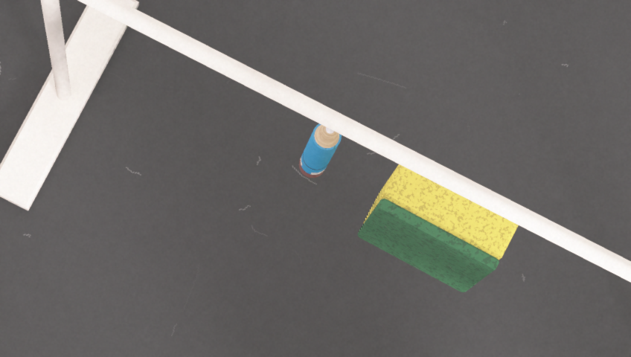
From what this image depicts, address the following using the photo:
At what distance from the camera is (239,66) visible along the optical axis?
3.488 feet

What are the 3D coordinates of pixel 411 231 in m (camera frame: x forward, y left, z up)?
(1.095, -0.052, -0.029)

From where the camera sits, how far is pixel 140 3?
4.558 ft

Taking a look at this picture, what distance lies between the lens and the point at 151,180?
4.493 ft

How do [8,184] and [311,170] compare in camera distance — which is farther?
[8,184]

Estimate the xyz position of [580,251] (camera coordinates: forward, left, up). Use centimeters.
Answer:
(106.4, -13.9, -3.8)

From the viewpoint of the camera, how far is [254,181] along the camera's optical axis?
137.6cm

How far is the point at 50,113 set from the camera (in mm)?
1359

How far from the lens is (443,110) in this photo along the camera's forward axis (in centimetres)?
139.6

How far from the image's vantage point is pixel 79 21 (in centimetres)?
137.2

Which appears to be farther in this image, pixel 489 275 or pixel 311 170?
pixel 489 275

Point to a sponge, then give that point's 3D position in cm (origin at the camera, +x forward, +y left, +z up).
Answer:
(436, 230), at (107.9, -6.4, -2.7)

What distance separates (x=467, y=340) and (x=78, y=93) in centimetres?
31.0

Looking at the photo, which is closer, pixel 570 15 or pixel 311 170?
pixel 311 170

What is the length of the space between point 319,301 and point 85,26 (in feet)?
0.799

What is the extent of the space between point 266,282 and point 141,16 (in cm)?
34.4

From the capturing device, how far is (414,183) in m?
1.082

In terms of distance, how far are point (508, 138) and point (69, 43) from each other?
30.6 cm
